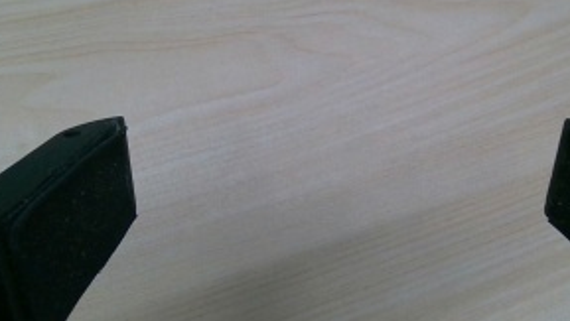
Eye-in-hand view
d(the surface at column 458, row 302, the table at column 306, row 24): 5 in
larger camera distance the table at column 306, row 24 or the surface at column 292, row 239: the table at column 306, row 24
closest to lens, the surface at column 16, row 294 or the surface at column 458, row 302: the surface at column 16, row 294
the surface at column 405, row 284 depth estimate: 6 in
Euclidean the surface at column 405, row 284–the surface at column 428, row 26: 5 in
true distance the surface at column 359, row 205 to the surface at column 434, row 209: 1 in
